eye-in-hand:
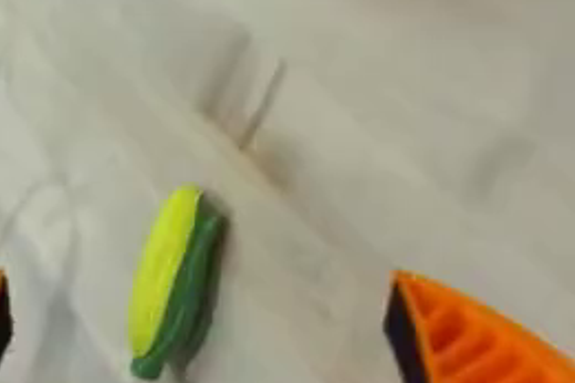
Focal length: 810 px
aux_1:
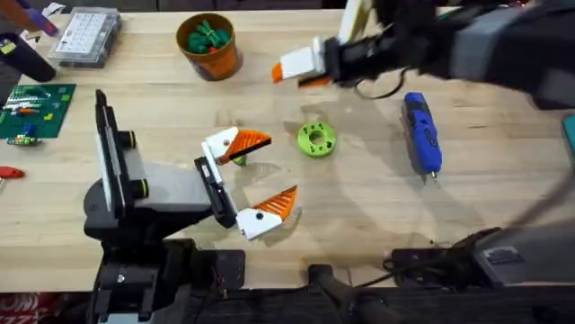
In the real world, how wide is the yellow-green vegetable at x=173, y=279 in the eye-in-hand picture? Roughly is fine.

4 cm

